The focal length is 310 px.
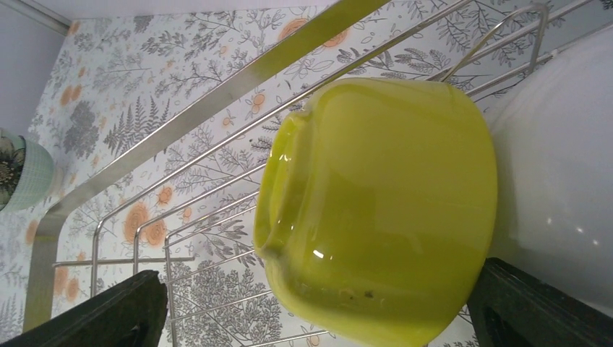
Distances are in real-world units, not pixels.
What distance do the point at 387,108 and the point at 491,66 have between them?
5.47 inches

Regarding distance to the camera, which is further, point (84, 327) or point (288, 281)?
point (288, 281)

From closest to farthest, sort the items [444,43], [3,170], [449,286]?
[449,286], [444,43], [3,170]

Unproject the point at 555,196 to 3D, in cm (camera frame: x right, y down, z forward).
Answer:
(6.6, 0.5, 8.2)

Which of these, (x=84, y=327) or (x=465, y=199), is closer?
(x=84, y=327)

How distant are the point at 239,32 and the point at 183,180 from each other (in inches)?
6.58

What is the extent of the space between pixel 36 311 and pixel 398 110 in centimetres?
24.3

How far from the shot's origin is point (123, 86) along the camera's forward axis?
1.443ft

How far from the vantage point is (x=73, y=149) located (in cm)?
48.1

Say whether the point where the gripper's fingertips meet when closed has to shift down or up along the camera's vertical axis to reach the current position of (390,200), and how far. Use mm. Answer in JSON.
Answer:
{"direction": "up", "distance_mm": 27}

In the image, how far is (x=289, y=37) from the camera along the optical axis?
127mm

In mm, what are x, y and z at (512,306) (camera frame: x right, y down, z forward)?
(49, 31, 74)

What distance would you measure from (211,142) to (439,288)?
272mm

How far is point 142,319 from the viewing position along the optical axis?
8.2 centimetres

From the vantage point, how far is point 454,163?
8.7 cm

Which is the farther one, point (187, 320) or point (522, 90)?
point (187, 320)

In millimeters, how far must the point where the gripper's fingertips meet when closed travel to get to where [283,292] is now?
10

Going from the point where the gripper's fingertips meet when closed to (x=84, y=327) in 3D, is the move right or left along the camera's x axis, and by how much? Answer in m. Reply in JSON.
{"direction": "left", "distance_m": 0.047}

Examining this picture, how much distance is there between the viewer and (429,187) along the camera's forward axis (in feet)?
0.280

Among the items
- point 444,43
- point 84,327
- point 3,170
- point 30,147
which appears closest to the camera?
point 84,327

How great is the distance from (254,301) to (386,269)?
0.186 m

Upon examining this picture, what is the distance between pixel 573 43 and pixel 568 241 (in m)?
0.151

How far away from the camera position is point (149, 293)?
3.38 inches

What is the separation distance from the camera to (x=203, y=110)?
15.5cm

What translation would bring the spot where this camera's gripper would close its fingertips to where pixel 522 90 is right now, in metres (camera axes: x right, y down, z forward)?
(0.068, -0.062, 0.006)

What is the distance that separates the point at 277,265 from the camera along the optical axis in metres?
0.094

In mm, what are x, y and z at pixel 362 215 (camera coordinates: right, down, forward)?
(15, 11, 85)
